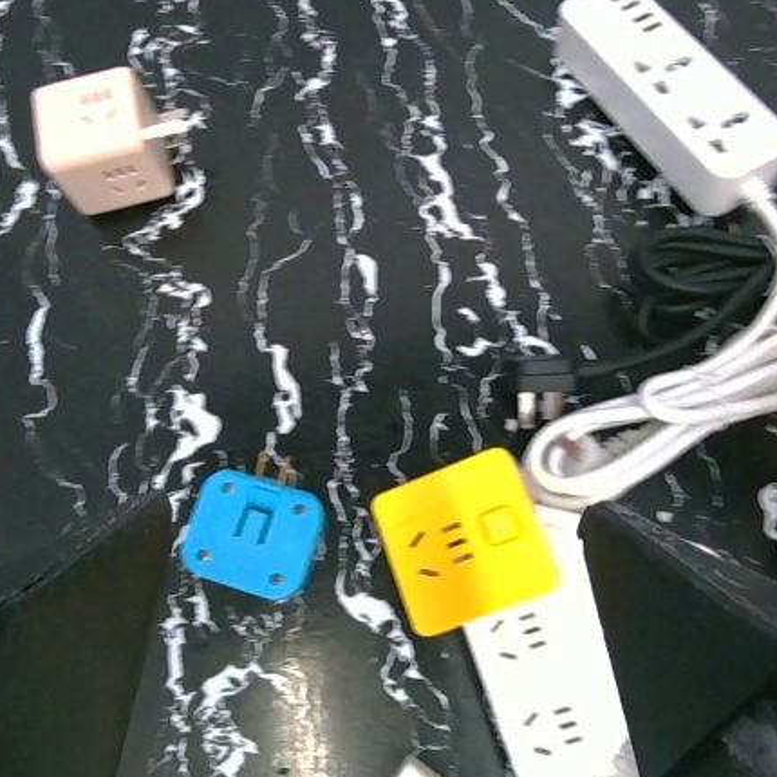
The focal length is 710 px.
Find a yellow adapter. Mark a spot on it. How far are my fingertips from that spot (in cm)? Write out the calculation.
Where the fingertips would meet: at (382, 512), depth ≈ 14.9 cm
Yellow adapter: at (465, 541), depth ≈ 27.2 cm
Forward = object depth − fingertip depth = 27.2 − 14.9 = 12.3 cm
Right of the fingertips ≈ 3.0 cm
Down from the fingertips ≈ 2.7 cm
Total distance = √(forward² + right² + down²) = √(12.3² + 3.0² + 2.7²) = 12.9 cm
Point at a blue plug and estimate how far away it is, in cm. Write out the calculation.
Pixel: (253, 532)
Edge pixels: (238, 590), (274, 481)
Size in pixels = √((274 − 238)² + (590 − 481)²) = 115 px
True size ≈ 5.7 cm
Depth = focal length × true size / size in pixels = 710 × 5.7 / 115 = 35.2 cm
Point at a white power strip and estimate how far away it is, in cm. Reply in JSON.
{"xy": [541, 725], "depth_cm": 30.4}
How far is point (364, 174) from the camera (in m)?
0.428
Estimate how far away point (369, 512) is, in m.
0.369
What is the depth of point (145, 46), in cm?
46.8
